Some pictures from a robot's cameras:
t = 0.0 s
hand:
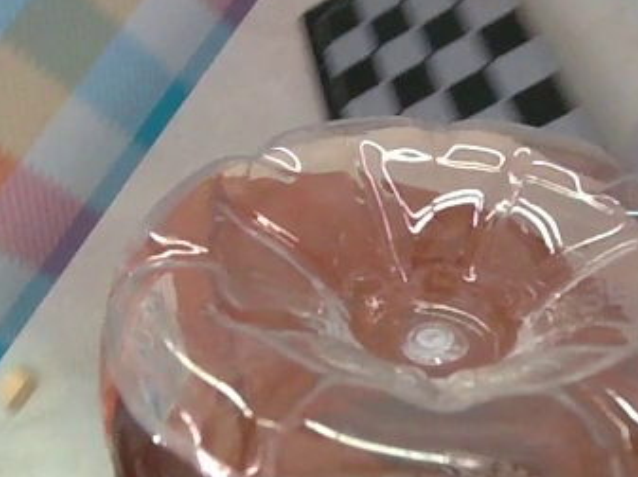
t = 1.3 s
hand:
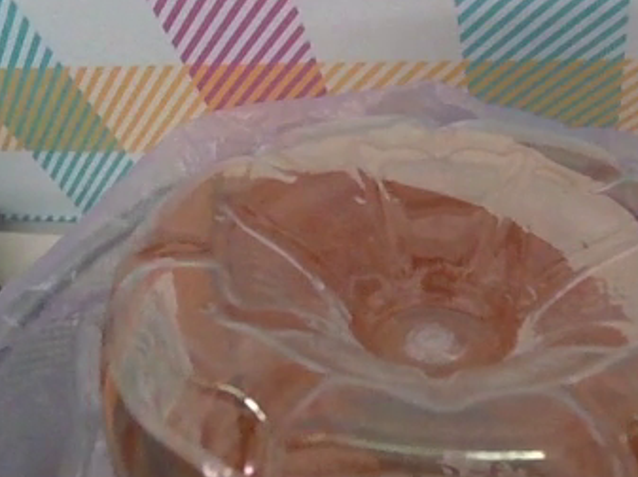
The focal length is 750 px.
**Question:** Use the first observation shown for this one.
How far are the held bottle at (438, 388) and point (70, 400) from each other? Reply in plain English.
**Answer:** The real-world distance between the held bottle at (438, 388) and point (70, 400) is approximately 0.680 m.

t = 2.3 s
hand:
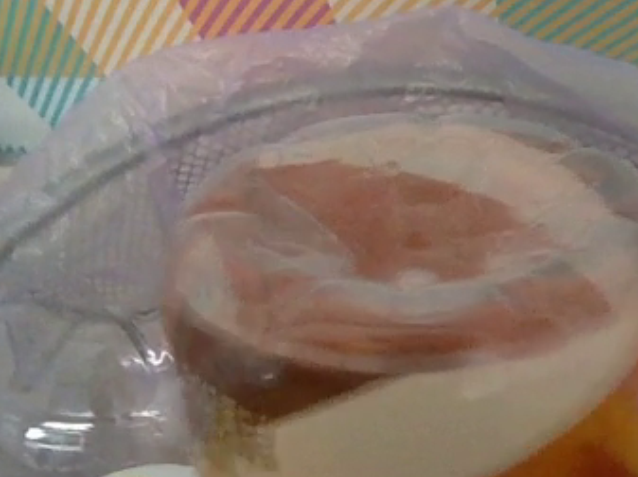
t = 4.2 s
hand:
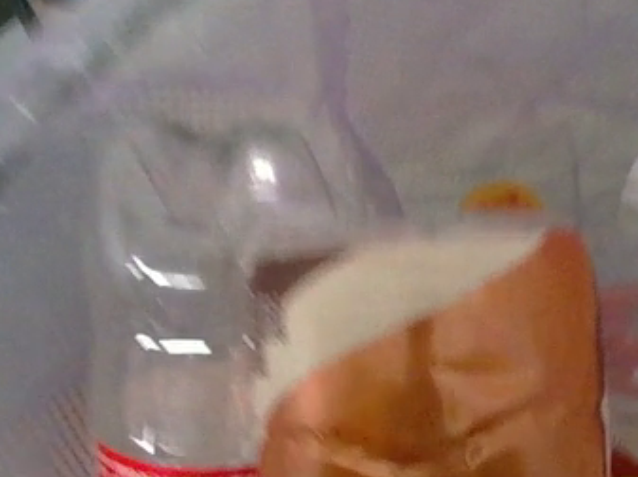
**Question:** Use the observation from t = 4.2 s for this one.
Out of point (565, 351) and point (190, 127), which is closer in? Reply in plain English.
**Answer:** The nearer to the camera, of point (565, 351) and point (190, 127), is point (565, 351).

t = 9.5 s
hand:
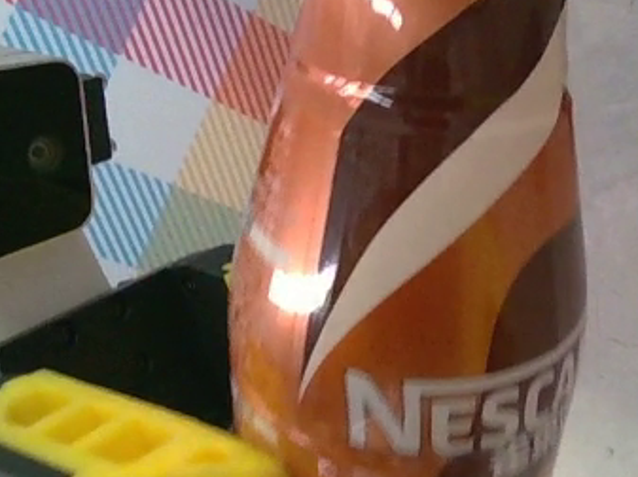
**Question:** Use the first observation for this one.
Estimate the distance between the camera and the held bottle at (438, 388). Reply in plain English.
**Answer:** From the lens, the held bottle at (438, 388) is about 0.061 m away.

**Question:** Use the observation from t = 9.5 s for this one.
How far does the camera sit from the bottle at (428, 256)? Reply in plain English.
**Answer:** The bottle at (428, 256) is at a depth of 0.097 m.

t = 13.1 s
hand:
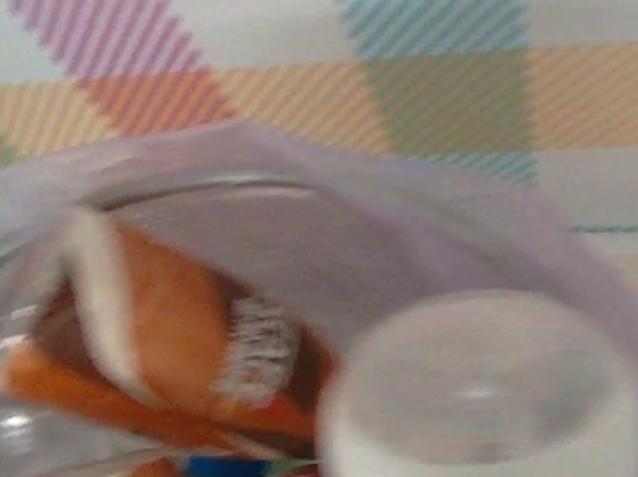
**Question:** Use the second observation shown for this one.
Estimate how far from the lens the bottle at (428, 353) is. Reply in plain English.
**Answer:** The depth of the bottle at (428, 353) is 0.081 m.

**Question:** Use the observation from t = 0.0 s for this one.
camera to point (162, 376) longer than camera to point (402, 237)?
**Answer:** no

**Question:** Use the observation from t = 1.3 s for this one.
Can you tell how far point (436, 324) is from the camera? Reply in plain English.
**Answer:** In camera coordinates, point (436, 324) has a depth of 0.083 m.

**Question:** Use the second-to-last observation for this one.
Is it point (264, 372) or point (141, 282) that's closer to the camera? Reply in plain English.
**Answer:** Between point (264, 372) and point (141, 282), the one closer to the camera is point (264, 372).

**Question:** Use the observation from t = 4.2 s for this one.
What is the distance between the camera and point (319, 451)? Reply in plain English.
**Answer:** Point (319, 451) lies at roughly 0.105 m from the camera.

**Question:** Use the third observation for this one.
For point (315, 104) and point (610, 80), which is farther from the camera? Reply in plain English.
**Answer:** Of the two, point (315, 104) and point (610, 80), the farther is point (315, 104).

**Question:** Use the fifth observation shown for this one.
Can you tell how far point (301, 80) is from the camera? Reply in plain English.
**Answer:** Looking through the camera, point (301, 80) is about 0.101 m away.

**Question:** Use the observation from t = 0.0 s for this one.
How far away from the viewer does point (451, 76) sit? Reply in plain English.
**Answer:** The depth at point (451, 76) is 0.567 m.

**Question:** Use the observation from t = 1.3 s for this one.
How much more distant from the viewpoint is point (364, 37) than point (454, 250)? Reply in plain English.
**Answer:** The range offset of point (364, 37) beyond point (454, 250) is 0.329 m.

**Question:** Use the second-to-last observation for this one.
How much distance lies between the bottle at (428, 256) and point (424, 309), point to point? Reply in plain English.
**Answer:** Taking depth into account, the bottle at (428, 256) and point (424, 309) are 0.007 m apart.

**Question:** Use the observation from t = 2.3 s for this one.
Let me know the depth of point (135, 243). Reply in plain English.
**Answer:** Measured from the camera, point (135, 243) is 0.221 m away.

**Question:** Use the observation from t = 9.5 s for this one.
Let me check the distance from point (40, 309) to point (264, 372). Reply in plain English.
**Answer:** Straight-line distance, point (40, 309) to point (264, 372): 0.096 m.

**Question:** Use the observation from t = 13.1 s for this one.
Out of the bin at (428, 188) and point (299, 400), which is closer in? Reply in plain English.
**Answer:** Comparing the bin at (428, 188) with point (299, 400), the nearer to the camera is the bin at (428, 188).

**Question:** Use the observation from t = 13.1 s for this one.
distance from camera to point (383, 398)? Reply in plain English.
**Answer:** The distance between the lens and point (383, 398) is 0.141 m.

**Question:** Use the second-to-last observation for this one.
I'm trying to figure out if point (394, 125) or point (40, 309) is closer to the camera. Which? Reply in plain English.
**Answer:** Weighing point (394, 125) against point (40, 309) for camera distance, the nearer is point (394, 125).

